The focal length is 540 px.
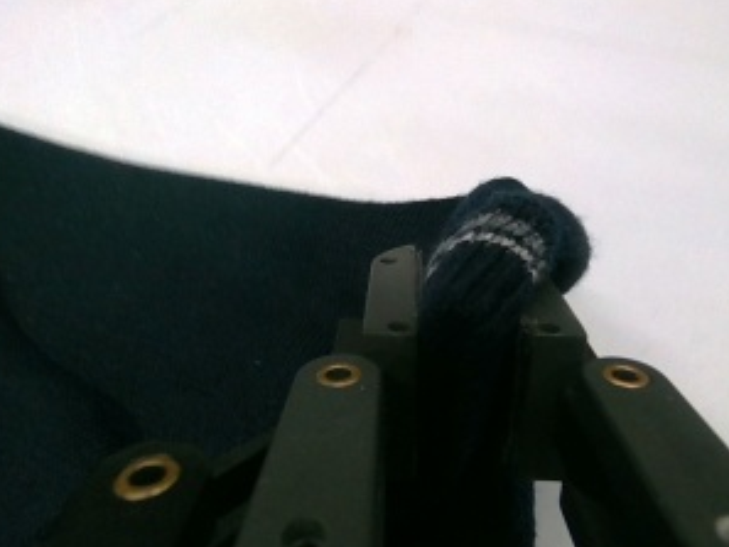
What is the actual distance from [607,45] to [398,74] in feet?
0.324

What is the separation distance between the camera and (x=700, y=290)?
0.486 feet

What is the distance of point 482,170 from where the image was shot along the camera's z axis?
0.188 m

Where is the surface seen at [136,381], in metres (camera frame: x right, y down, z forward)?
(-0.059, 0.028, 0.144)

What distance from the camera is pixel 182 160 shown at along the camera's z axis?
0.201m

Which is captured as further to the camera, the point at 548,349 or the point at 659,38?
the point at 659,38

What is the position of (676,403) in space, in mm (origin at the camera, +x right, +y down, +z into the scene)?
(38, 16, 62)

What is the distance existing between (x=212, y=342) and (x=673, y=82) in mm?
210

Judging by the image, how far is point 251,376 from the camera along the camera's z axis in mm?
140

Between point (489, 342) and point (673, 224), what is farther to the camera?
point (673, 224)

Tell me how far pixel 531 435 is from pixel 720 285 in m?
0.108

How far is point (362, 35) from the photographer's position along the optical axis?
25.2 cm

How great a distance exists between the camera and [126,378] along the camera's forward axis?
0.145 metres

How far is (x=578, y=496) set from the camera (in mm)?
70

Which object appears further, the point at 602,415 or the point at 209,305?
the point at 209,305

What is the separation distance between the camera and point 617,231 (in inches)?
6.50

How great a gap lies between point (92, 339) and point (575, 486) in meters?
0.139

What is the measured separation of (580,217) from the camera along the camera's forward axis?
0.559ft

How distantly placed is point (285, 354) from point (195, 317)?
34 mm

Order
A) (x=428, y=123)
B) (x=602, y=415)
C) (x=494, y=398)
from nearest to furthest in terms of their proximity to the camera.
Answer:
(x=602, y=415) → (x=494, y=398) → (x=428, y=123)

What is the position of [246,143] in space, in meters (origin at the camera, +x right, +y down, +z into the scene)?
(-0.043, -0.049, 0.204)

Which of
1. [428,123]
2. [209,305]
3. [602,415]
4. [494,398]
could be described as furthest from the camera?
[428,123]

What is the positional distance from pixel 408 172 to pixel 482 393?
11.9cm
